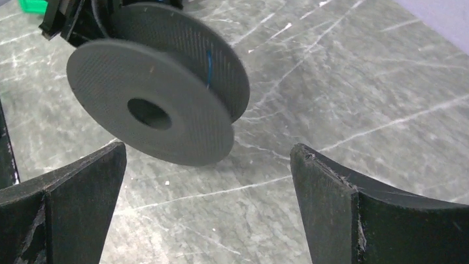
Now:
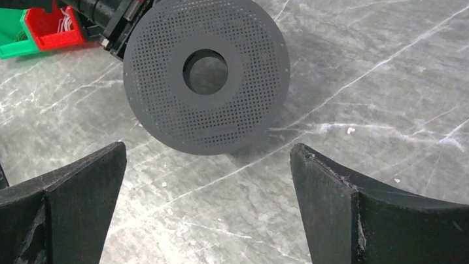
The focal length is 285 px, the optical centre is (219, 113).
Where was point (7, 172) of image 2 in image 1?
[11, 130]
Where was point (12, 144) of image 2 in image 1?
[20, 102]
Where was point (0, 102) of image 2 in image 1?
[15, 56]
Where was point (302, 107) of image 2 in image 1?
[314, 143]
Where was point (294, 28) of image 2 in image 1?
[324, 63]
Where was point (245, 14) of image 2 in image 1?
moved
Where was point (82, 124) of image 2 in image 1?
hidden
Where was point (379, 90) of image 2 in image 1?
[389, 146]
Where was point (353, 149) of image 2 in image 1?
hidden
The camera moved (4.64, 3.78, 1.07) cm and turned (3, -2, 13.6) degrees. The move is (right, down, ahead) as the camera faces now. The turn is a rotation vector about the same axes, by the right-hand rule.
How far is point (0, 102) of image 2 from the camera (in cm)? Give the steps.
Match in image 1: (15, 56)
Lens distortion: small
With the camera's turn undone = (15, 56) rotated by (-3, 2, -13.6) degrees = (25, 119)
Parallax in x = 25 − 0 = 25 px
Pixels from centre = 25 − 219 = -194 px
Depth = (focal length × move right − pixels from centre × move ahead) / parallax = (285 × 4.64 − (-194) × 1.07) / 25 = (1322.4 − (-207.58)) / 25 = 1529.98 / 25 = 61.2 cm
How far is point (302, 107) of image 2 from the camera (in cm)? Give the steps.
Match in image 1: (314, 143)
Lens distortion: small
With the camera's turn undone = (314, 143) rotated by (-3, 2, -13.6) degrees = (332, 134)
Parallax in x = 332 − 302 = 30 px
Pixels from centre = 332 − 219 = 113 px
Depth = (focal length × move right − pixels from centre × move ahead) / parallax = (285 × 4.64 − 113 × 1.07) / 30 = (1322.4 − 120.91) / 30 = 1201.49 / 30 = 40.0 cm
